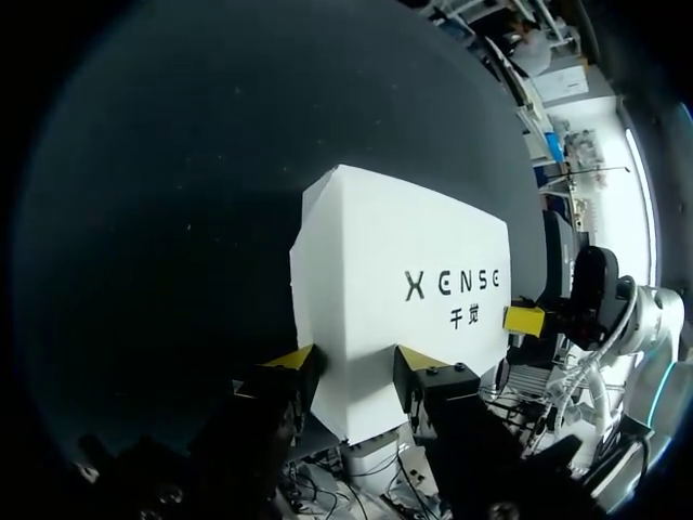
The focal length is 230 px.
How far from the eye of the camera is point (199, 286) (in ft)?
0.32

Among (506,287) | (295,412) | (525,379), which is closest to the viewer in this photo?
(295,412)

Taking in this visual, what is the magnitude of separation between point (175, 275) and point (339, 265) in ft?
0.28

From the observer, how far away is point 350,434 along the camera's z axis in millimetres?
102

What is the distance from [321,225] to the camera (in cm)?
10.9

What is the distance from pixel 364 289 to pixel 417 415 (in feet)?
0.20

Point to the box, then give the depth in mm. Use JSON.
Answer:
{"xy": [400, 293], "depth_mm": 118}

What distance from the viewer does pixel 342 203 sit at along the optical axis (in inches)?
4.00

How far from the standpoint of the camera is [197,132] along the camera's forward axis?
0.304ft

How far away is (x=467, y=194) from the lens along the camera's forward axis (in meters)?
0.23

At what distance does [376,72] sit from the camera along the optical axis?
166 mm

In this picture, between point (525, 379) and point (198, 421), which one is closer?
point (198, 421)

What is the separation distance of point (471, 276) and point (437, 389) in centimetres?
11.4

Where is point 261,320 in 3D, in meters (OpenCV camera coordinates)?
(-0.053, 0.029, 0.117)

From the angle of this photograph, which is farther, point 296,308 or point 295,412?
point 296,308

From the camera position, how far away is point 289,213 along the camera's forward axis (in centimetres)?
12.6

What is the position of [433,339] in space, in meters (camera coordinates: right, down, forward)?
(0.048, 0.045, 0.132)

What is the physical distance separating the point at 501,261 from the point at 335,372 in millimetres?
190
